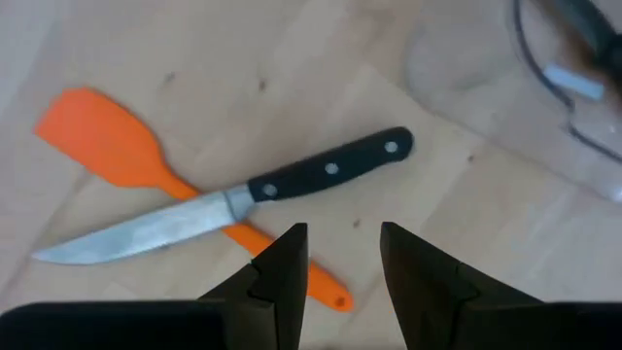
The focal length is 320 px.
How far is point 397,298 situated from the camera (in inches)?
3.52

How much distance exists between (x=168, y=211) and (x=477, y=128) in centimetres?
19.2

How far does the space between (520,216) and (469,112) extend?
8.0 cm

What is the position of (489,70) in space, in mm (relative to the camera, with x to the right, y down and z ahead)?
(108, -66, 191)

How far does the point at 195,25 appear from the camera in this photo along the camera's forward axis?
168 mm

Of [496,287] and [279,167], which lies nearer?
[496,287]

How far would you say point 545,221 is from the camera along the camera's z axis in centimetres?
21.3

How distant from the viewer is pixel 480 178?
0.202 meters

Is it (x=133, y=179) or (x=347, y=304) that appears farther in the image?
(x=347, y=304)

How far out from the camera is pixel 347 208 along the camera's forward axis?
19.5 cm

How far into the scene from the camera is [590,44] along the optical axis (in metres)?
0.193

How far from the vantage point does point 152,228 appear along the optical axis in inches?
6.96

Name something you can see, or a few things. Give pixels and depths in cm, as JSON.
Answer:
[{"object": "orange spatula", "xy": [107, 146], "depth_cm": 17.1}, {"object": "black-handled steel knife", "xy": [330, 170], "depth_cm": 17.3}]

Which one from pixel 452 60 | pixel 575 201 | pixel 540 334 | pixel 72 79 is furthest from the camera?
pixel 575 201

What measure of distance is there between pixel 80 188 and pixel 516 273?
28.1cm

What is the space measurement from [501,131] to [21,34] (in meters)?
0.274

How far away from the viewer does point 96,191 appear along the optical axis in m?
0.175

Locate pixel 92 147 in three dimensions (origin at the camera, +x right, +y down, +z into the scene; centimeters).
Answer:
(-12.1, -1.7, 17.1)
